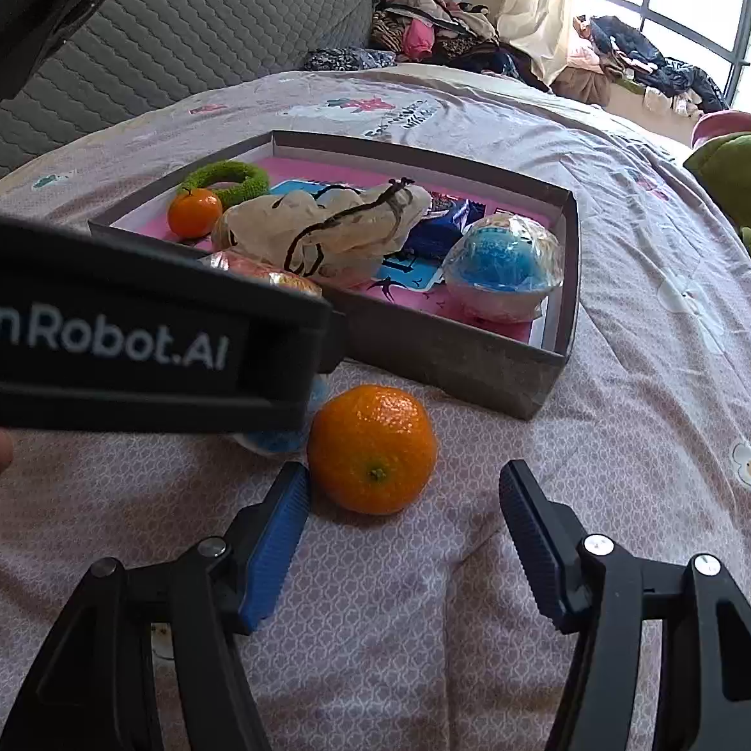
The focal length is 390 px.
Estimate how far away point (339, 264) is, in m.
0.162
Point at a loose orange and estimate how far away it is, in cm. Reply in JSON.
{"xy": [374, 448], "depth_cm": 10.6}
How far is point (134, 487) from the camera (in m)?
0.110
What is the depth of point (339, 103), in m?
0.519
